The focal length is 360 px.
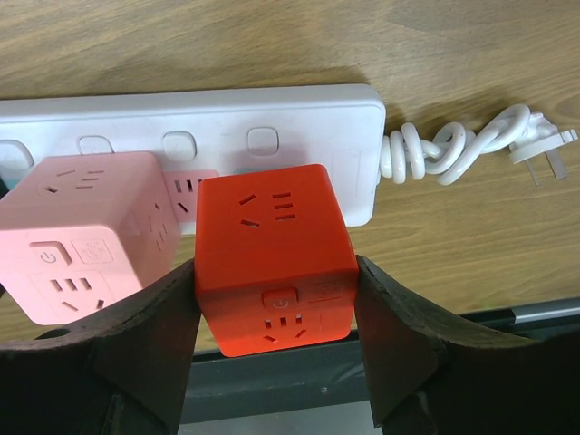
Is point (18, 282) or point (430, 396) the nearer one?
point (430, 396)

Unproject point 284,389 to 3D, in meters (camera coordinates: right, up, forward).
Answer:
(-0.008, -0.188, 0.395)

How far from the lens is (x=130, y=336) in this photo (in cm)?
8.3

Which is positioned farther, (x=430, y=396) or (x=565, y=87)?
(x=565, y=87)

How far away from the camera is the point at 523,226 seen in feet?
0.871

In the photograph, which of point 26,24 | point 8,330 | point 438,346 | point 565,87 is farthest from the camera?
point 8,330

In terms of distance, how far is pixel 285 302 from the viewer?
0.130 meters

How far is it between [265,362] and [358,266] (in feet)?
0.872

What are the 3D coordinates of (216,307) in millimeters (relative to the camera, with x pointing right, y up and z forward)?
(-27, -32, 129)

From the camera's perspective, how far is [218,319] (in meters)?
0.134

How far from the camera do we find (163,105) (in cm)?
17.5

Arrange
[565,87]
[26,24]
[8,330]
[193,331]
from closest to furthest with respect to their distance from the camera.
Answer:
[193,331] < [26,24] < [565,87] < [8,330]

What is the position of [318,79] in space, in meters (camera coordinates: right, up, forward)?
(0.014, 0.075, 0.192)

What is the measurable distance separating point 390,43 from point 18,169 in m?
0.202

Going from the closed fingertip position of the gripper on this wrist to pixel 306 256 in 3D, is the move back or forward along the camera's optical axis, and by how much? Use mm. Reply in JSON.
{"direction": "back", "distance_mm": 19}

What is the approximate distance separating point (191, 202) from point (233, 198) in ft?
0.200

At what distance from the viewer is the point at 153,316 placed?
9.6cm

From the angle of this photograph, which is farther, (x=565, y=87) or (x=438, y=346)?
(x=565, y=87)

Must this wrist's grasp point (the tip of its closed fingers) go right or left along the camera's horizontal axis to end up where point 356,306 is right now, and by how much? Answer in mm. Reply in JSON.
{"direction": "right", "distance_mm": 30}

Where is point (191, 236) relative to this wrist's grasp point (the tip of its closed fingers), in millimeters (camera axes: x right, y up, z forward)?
(-66, 7, 106)

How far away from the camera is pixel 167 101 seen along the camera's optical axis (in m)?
0.179

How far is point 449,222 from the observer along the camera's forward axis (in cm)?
26.0

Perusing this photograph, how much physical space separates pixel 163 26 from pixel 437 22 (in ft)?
0.443

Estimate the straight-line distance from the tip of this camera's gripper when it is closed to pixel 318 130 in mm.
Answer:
73

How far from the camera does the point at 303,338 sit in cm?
15.0

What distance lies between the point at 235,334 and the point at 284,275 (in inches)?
1.47
